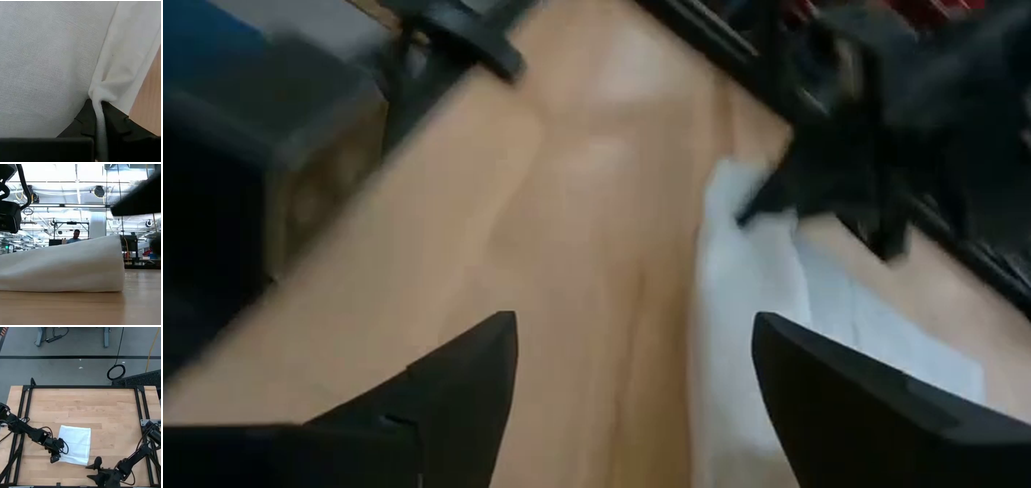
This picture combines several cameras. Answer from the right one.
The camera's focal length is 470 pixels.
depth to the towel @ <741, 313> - 23.4cm
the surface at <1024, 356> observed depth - 50.2cm
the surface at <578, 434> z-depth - 14.9cm
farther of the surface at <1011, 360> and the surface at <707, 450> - the surface at <1011, 360>
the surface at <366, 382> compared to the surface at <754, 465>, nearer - the surface at <366, 382>
